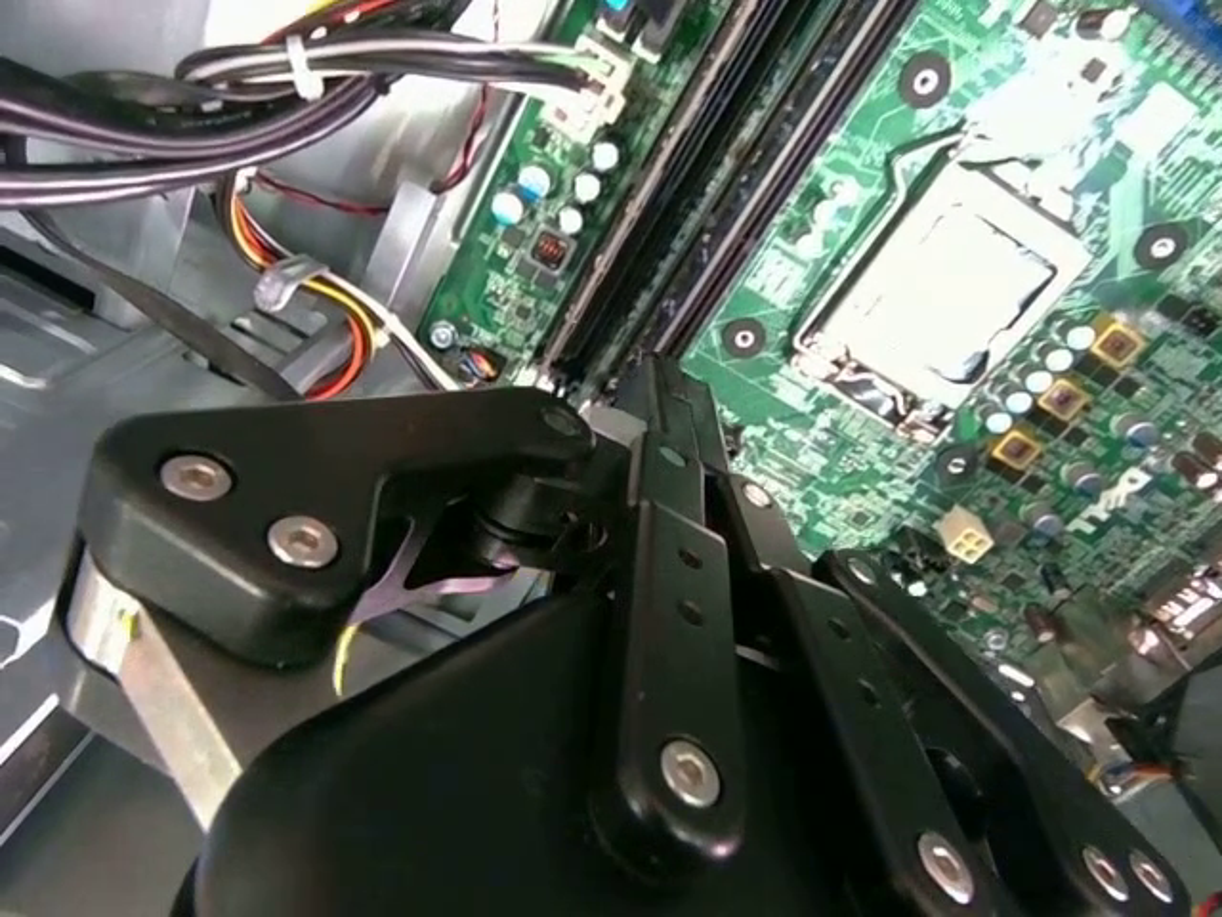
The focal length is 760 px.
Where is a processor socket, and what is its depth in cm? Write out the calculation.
Pixel: (969, 262)
Edge pixels: (851, 400), (1024, 199)
Span in the image = √((1024 − 851)² + (400 − 199)²) = 265 px
Physical span ≈ 6.6 cm
Distance from the camera = focal length × physical span / span in the image = 760 × 6.6 / 265 = 18.9 cm
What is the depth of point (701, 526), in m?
0.106
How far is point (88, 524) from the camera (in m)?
0.072
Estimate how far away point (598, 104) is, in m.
0.165
